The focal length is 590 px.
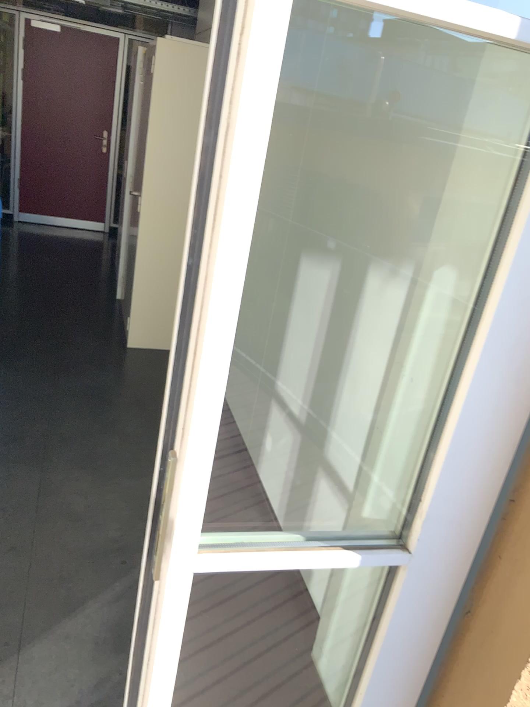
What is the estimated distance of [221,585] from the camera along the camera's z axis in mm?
1836

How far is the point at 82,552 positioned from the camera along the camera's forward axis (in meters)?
2.18

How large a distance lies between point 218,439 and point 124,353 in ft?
4.96

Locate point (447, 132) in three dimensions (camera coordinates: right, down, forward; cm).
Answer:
(44, -54, 145)

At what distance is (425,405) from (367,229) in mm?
684

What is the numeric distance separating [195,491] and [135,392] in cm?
267

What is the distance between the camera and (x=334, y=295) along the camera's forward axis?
6.76ft

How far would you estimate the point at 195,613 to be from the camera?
1.79 m

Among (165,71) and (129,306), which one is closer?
(165,71)

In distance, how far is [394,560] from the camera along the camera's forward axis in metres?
1.01

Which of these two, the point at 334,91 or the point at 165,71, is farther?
the point at 165,71

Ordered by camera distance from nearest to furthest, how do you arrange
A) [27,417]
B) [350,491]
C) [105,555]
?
[350,491]
[105,555]
[27,417]

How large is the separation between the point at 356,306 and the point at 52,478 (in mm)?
1532

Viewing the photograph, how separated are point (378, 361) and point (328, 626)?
2.58 feet

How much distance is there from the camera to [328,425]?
2.05 metres

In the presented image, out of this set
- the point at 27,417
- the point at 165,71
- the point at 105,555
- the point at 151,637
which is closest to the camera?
the point at 151,637

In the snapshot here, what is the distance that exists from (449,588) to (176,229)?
2984mm

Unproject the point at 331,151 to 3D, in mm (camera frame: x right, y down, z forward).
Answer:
(237, -728, 2158)

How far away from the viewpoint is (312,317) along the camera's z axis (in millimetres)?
2262

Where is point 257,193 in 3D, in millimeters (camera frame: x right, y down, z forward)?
(-12, -194, 726)

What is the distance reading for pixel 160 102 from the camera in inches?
148

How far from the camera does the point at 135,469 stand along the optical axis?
8.90 feet
